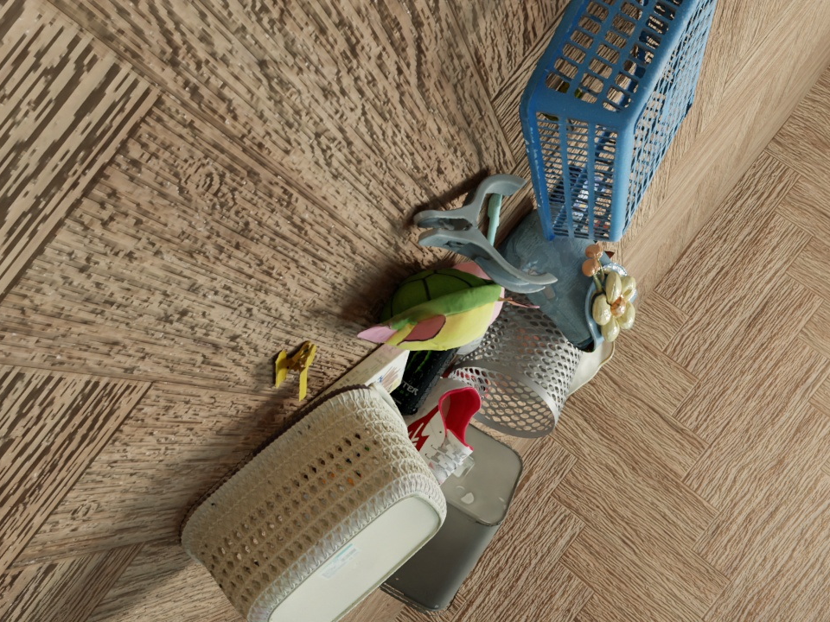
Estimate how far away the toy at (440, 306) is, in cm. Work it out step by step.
Edge pixels: (357, 336), (504, 287)
True span ≈ 16.1 cm
Span in the image = sqrt((504 - 357)^2 + (336 - 287)^2) = 155 px
Focal length ≈ 790 px
Distance = focal length * true span / span in the image = 790 * 16.1 / 155 = 82.1 cm
